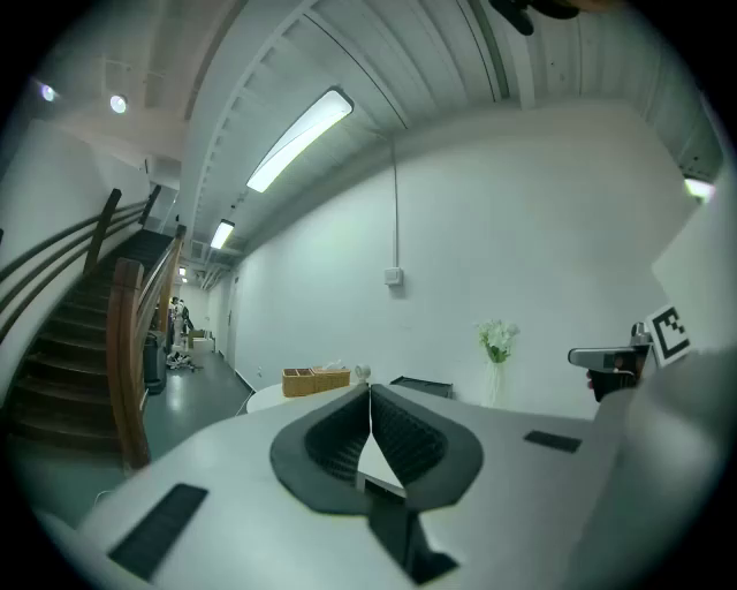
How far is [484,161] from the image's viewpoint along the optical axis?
0.690 m

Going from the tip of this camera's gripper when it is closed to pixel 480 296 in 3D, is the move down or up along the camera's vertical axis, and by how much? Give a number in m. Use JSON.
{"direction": "up", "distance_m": 0.057}

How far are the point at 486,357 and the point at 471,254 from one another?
454mm

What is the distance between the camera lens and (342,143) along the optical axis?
1.261m

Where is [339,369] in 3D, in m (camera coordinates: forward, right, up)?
(0.807, -0.140, -0.351)

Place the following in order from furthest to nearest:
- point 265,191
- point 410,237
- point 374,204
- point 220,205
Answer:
point 220,205, point 265,191, point 374,204, point 410,237

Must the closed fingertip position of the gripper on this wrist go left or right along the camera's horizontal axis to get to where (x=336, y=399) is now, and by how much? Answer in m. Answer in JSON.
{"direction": "left", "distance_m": 0.025}

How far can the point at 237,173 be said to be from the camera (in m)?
1.543

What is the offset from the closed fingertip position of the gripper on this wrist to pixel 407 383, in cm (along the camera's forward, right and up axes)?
(61.0, 16.7, -32.9)

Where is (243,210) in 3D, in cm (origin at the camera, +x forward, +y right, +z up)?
(231.0, -203.0, 142.9)

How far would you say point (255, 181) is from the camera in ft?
4.197

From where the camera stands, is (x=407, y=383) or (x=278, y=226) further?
(x=278, y=226)

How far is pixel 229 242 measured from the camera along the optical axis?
3369 mm

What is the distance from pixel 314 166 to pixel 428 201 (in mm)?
1412

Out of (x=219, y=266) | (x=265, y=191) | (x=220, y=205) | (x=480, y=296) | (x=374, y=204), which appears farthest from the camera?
(x=219, y=266)

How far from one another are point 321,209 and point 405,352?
1490mm

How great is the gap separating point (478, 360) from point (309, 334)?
46.34 inches

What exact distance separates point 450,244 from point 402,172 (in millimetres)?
666

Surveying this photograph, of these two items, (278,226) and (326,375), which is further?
(278,226)

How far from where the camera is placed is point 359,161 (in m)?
1.332

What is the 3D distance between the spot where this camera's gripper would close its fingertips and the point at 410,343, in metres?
0.761

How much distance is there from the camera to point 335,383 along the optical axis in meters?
0.747

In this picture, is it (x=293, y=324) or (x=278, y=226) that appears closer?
(x=293, y=324)

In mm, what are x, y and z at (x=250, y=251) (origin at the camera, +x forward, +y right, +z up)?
(3070, -2374, 929)

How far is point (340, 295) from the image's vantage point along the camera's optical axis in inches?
46.59

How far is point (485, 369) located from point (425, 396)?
718 millimetres

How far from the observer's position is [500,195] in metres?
0.638
